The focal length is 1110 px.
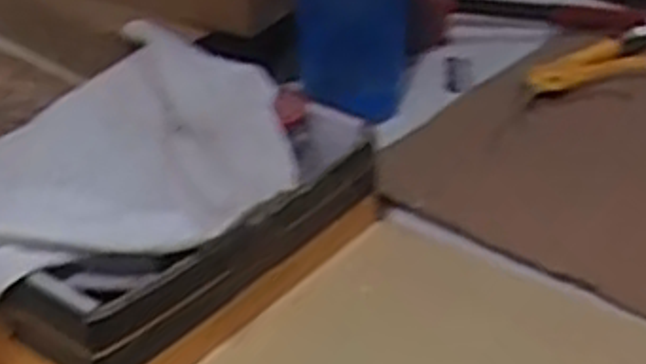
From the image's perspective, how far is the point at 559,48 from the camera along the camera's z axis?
1.320m

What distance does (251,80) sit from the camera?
90.3 centimetres

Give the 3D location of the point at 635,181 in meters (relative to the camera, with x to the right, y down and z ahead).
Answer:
(0.399, -0.002, 1.423)

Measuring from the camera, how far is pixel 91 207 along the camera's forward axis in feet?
2.576

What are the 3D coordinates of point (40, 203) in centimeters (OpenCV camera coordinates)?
(-20.0, 1.5, 78.0)

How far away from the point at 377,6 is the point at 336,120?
0.210 metres

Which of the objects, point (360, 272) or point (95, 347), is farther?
point (360, 272)

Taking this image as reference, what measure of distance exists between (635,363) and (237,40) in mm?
525

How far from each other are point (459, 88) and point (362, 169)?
0.343 meters

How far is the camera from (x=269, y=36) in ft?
3.610

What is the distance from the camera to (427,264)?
2.953ft

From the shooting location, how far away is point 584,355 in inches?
31.43

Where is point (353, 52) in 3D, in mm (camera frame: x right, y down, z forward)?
(30, -127, 1078)

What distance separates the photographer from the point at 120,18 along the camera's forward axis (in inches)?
45.03

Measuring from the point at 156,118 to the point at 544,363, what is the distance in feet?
1.172

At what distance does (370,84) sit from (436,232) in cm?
21.5

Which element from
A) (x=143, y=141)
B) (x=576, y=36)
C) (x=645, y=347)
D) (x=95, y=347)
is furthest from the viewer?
(x=576, y=36)

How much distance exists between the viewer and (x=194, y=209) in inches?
31.73

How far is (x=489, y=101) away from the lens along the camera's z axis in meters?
1.171

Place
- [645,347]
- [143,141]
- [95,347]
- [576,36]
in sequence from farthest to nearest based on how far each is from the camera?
[576,36]
[143,141]
[645,347]
[95,347]

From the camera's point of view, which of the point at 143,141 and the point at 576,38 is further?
the point at 576,38

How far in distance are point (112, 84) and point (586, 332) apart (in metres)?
0.412

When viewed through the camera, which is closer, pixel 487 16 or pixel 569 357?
pixel 569 357
